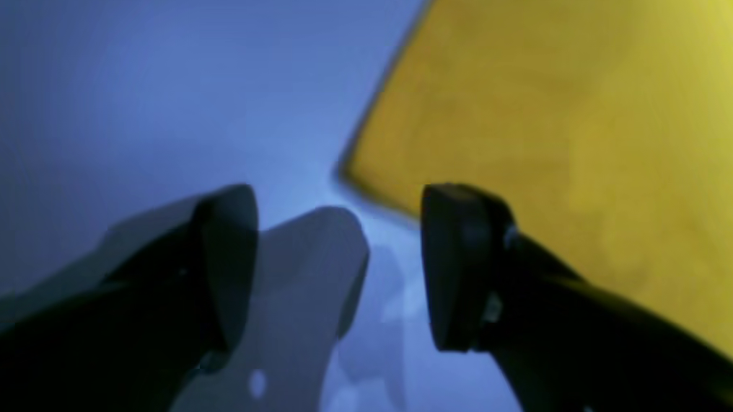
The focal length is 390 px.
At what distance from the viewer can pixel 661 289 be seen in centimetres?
21.6

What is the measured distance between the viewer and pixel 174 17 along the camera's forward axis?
0.12m

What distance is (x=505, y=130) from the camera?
180 millimetres

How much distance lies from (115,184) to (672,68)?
312 mm

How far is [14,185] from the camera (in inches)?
3.73

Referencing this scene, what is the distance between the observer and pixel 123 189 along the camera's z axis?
10.6cm

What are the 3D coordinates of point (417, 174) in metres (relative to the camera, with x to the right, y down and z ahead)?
(0.019, -0.012, 0.154)

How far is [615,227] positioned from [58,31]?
243mm

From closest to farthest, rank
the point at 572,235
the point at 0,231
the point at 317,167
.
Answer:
the point at 0,231 < the point at 317,167 < the point at 572,235

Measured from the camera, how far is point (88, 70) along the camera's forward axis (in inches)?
4.18

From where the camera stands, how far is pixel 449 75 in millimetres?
169

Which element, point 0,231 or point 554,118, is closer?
point 0,231

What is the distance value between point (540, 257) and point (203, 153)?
0.314ft

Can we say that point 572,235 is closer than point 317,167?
No

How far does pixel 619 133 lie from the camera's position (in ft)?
0.72

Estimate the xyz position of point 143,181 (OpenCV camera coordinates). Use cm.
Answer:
(-6.4, -0.7, 10.9)

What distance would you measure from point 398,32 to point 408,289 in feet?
0.33

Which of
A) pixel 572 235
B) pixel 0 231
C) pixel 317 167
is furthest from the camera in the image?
pixel 572 235

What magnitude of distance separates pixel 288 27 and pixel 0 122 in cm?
8.8

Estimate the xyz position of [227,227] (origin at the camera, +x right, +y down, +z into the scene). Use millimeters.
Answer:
(-32, 5, 88)

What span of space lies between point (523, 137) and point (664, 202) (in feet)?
0.36

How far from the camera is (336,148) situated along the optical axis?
0.455 feet

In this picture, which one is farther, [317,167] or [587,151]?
[587,151]
